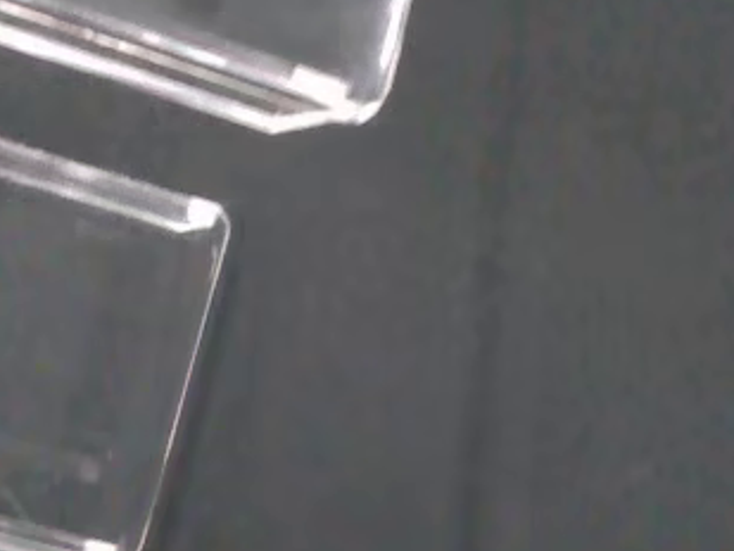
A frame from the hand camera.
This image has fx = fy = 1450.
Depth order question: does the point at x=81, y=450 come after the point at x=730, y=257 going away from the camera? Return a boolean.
False
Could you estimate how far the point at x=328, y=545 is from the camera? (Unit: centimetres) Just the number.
35.6
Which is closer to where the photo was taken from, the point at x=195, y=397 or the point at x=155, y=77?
point at x=155, y=77
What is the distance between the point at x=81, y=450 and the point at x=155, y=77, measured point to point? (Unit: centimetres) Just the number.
18.1
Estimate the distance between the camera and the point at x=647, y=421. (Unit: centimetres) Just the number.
39.8
